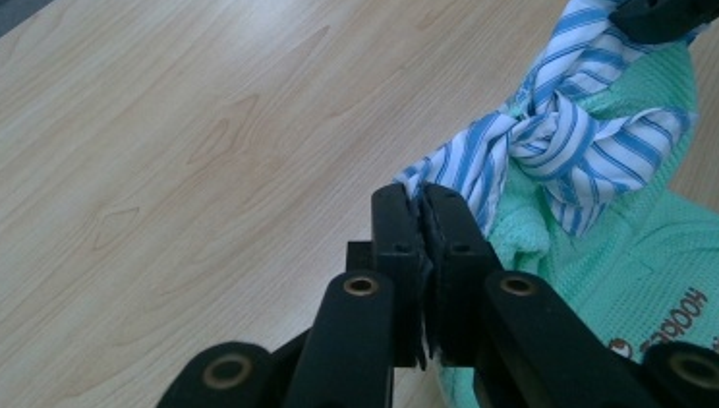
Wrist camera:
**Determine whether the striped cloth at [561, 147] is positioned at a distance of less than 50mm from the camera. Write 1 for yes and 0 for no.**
0

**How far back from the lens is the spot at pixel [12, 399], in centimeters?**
About 20.9cm from the camera.

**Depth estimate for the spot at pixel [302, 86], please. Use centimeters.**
27.0cm from the camera.

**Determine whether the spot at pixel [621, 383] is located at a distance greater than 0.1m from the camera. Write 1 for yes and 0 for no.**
0

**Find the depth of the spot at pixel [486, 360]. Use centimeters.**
About 7.2cm.

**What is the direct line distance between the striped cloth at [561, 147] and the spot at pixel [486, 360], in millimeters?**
approx 68mm

